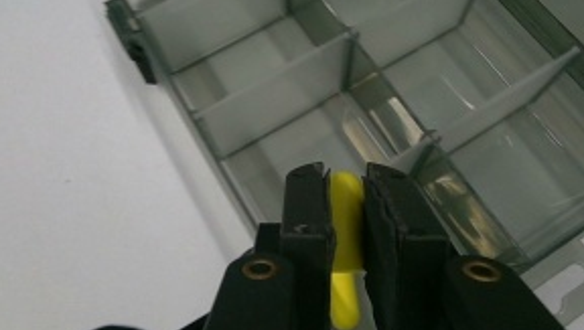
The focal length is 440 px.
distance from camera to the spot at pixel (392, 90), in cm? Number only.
15.1
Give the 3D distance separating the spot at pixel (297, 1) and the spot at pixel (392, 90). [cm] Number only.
6.6
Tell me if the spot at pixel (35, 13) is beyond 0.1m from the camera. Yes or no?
Yes
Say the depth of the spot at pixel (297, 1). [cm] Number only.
18.8
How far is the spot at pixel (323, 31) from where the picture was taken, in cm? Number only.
18.0
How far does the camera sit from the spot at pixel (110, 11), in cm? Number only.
17.6
